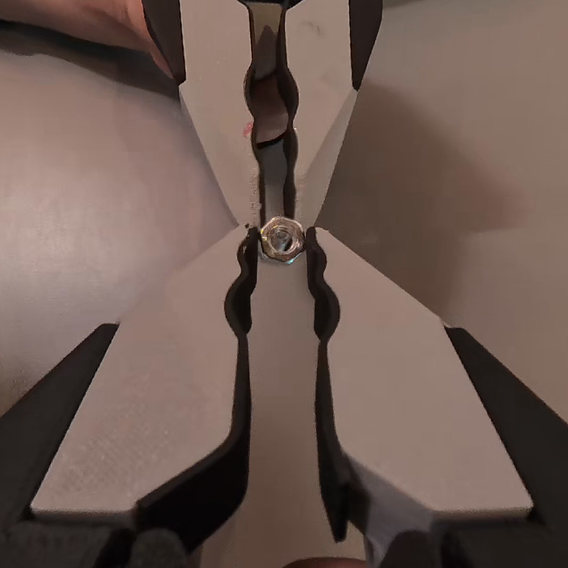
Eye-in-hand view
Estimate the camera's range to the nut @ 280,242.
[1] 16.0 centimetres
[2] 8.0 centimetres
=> 1
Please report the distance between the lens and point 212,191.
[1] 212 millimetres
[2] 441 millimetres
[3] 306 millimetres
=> 3
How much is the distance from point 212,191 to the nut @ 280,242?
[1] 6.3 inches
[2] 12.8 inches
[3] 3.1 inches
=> 1
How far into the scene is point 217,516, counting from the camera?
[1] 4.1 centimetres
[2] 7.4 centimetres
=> 2
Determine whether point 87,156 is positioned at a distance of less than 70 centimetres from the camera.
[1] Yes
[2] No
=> 1
